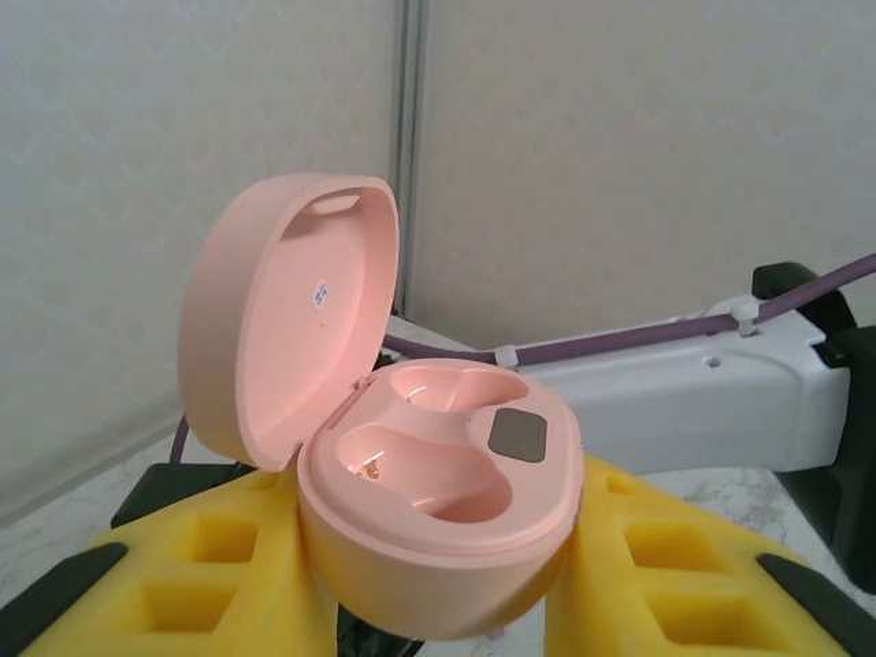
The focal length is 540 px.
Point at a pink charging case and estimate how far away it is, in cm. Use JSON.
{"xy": [440, 466], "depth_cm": 7.8}
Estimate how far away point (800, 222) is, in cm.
58.7
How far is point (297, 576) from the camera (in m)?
0.064
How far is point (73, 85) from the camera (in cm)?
43.2
